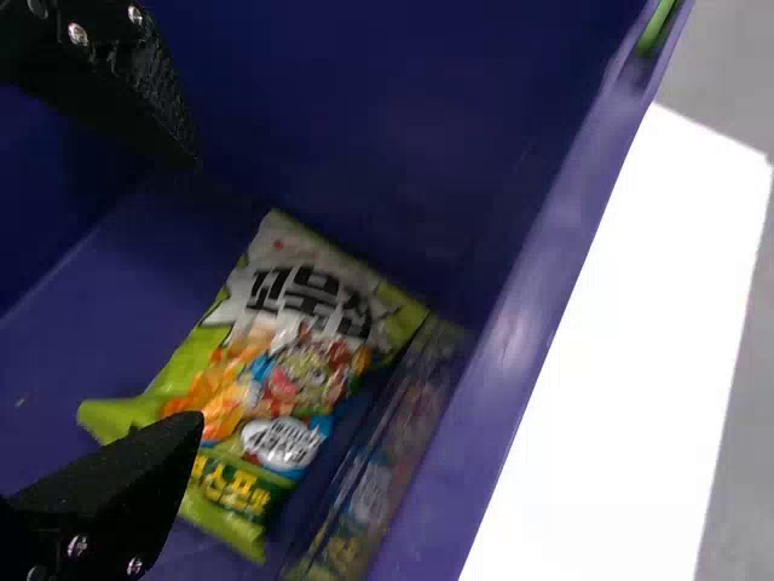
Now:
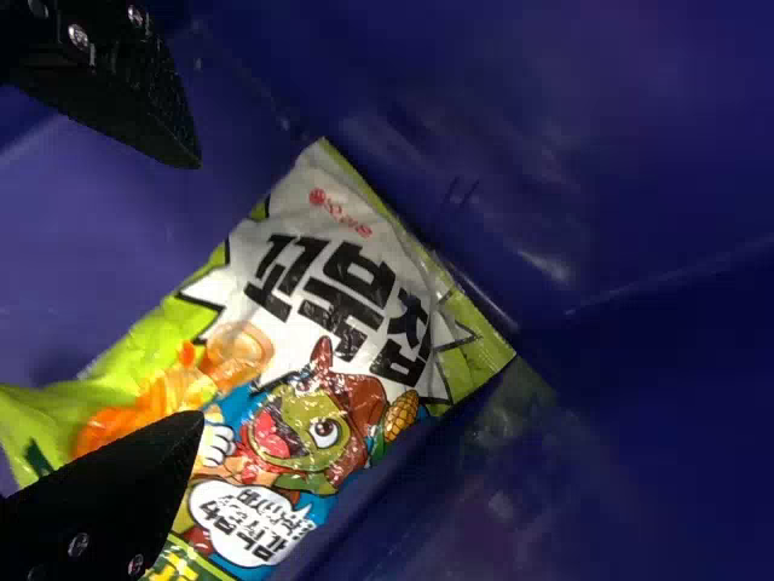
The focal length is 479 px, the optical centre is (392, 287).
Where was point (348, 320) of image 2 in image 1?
[317, 306]
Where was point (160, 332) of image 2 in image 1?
[194, 350]
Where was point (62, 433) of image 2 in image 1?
[151, 412]
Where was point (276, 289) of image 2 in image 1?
[267, 299]
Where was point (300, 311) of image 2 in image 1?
[285, 307]
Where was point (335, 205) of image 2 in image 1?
[291, 245]
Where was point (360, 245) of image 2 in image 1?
[313, 264]
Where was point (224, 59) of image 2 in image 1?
[196, 173]
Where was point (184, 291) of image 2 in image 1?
[203, 321]
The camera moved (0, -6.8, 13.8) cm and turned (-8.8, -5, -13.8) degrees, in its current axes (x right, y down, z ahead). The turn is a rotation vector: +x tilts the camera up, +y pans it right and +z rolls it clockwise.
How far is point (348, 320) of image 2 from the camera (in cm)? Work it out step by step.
Same point in image 1: (317, 306)
Lens distortion: small
With the camera's turn undone = (317, 306) rotated by (8.8, 5, 13.8) degrees = (365, 220)
Parallax in y = 220 - 320 = -100 px
Pixels from centre = 220 - 287 = -67 px
Depth = (focal length · move down - pixels from centre · move ahead) / parallax = (479 · (-6.8) - (-67) · 13.8) / (-100) = (-3257.2 - (-924.6)) / (-100) = -2332.6 / (-100) = 23.3 cm
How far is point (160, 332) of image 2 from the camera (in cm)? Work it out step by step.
Same point in image 1: (194, 350)
Lens distortion: small
With the camera's turn undone = (194, 350) rotated by (8.8, 5, 13.8) degrees = (241, 233)
Parallax in y = 233 - 332 = -99 px
Pixels from centre = 233 - 287 = -54 px
Depth = (focal length · move down - pixels from centre · move ahead) / parallax = (479 · (-6.8) - (-54) · 13.8) / (-99) = (-3257.2 - (-745.2)) / (-99) = -2512 / (-99) = 25.4 cm
